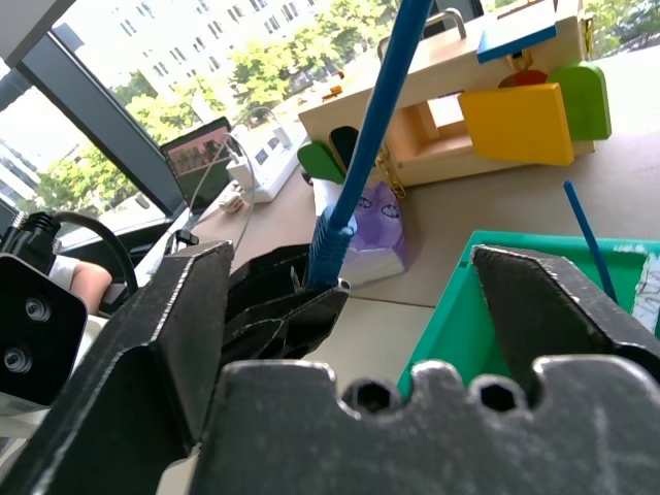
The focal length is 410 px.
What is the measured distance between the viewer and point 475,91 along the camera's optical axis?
395 mm

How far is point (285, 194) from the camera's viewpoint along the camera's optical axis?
2.377 feet

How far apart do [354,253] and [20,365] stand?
319mm

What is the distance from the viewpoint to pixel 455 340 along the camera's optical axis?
0.921 feet

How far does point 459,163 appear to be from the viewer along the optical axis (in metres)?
0.466

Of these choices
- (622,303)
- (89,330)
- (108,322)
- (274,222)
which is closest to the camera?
(108,322)

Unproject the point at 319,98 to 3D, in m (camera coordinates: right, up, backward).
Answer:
(-0.007, 0.186, -0.518)

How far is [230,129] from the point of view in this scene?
1031 millimetres

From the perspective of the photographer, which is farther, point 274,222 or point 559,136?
point 274,222

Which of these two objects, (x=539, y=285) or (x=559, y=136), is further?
(x=559, y=136)

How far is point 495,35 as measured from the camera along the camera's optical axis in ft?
1.117

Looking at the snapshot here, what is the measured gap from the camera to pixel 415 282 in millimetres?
415

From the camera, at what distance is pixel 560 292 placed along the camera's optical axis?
69mm

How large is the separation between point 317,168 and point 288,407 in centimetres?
50.7

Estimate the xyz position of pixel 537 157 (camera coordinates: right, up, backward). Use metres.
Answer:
(0.198, 0.081, -0.379)

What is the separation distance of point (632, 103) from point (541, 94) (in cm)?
17.1

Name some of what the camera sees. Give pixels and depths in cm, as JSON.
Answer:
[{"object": "thin blue stick", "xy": [590, 237], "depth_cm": 24.0}]

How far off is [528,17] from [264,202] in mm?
508
